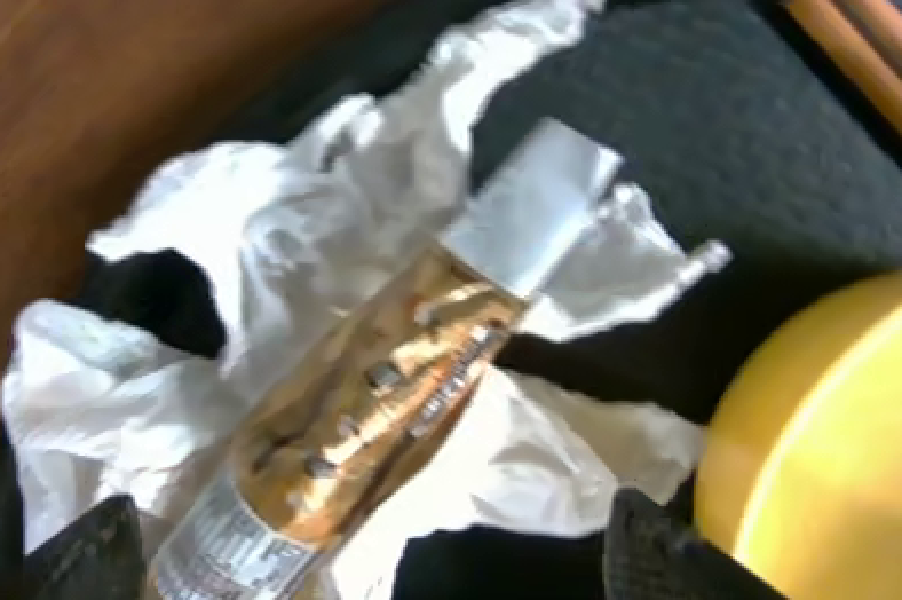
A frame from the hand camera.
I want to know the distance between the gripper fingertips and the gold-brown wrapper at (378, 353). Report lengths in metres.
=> 0.030
